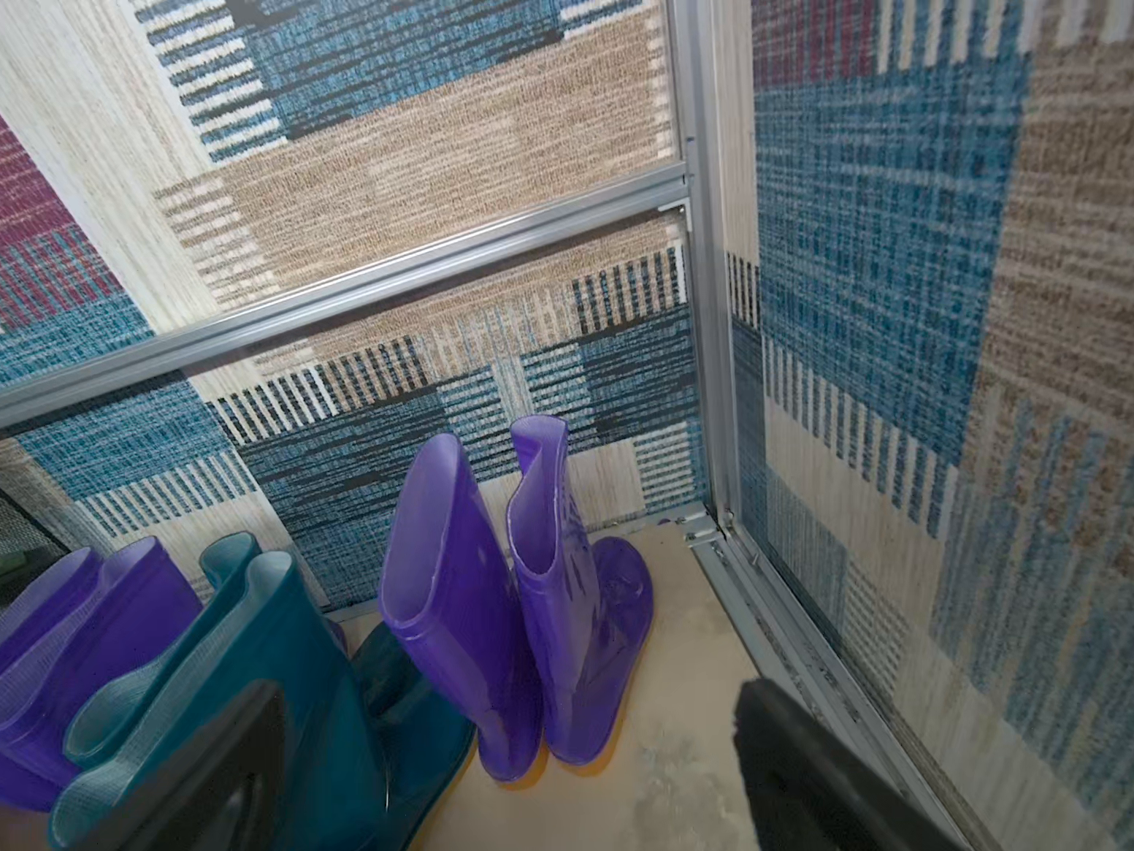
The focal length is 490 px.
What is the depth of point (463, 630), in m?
0.310
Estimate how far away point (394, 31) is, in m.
0.415
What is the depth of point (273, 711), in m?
0.092
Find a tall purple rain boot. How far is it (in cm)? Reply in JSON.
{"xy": [448, 600], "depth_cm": 29.6}
